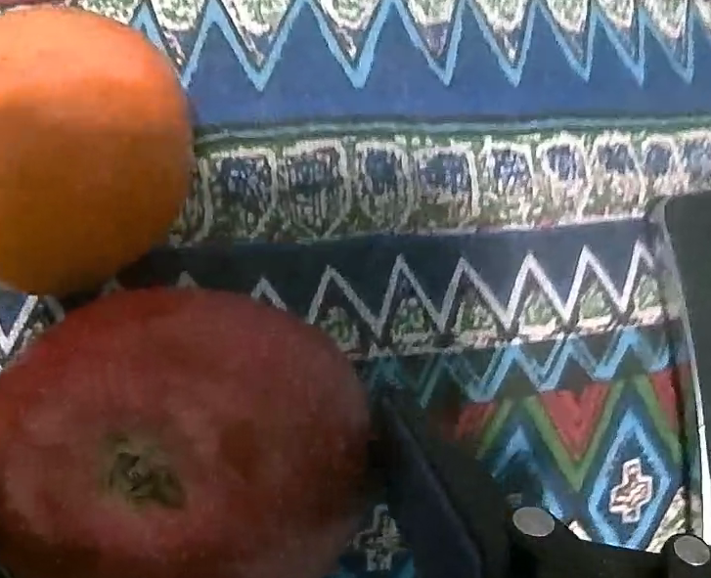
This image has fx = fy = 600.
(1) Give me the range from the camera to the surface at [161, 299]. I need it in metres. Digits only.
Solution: 0.096
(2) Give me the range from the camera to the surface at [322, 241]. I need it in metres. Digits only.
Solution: 0.147
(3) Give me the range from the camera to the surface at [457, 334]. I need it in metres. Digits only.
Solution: 0.148
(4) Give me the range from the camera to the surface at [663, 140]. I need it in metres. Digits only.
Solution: 0.168
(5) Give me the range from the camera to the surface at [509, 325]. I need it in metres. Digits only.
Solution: 0.150
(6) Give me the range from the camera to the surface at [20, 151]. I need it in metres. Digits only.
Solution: 0.090
